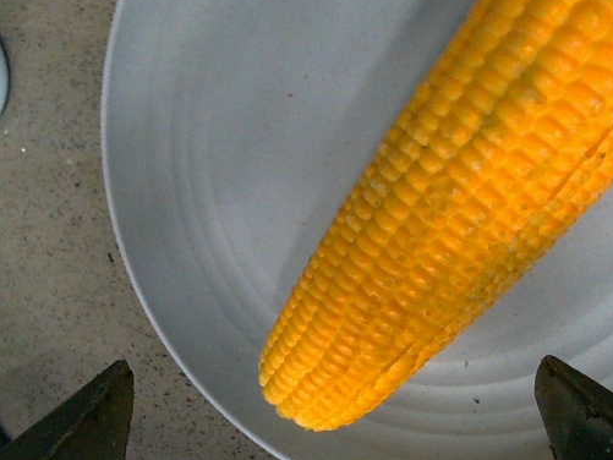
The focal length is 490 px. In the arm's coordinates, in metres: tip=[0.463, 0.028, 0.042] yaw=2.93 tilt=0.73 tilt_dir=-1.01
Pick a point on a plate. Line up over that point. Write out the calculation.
Plate: at (258, 80)
Where the gripper would land: (383, 348)
Error right in the picture ~ -0.058 m
Error up in the picture ~ 0.086 m
Picture right, in the arm's axes = (cos(yaw), sin(yaw)) = (cos(2.93), sin(2.93)) = (-0.978, 0.210)
Picture up, in the arm's axes = (-sin(yaw), cos(yaw)) = (-0.210, -0.978)
Move = error right * picture right + error up * picture up = -0.058 * (-0.978, 0.210) + 0.086 * (-0.210, -0.978) = (0.039, -0.096) m
New position = tip + move = (0.463, 0.028) + (0.039, -0.096) = (0.502, -0.068) m
Length of the move = sqrt(0.039**2 + (-0.096)**2) = 0.104 m
Lined up already (within 0.02 m)? 0.104 >= 0.02, so no
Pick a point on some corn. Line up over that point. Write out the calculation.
Corn: at (557, 82)
Where the gripper would land: (383, 348)
Error right in the picture ~ 0.040 m
Error up in the picture ~ 0.059 m
Picture right, in the arm's axes = (cos(yaw), sin(yaw)) = (cos(2.93), sin(2.93)) = (-0.978, 0.210)
Picture up, in the arm's axes = (-sin(yaw), cos(yaw)) = (-0.210, -0.978)
Move = error right * picture right + error up * picture up = 0.040 * (-0.978, 0.210) + 0.059 * (-0.210, -0.978) = (-0.052, -0.049) m
New position = tip + move = (0.463, 0.028) + (-0.052, -0.049) = (0.411, -0.021) m
Length of the move = sqrt((-0.052)**2 + (-0.049)**2) = 0.071 m
Lined up already (within 0.02 m)? 0.071 >= 0.02, so no
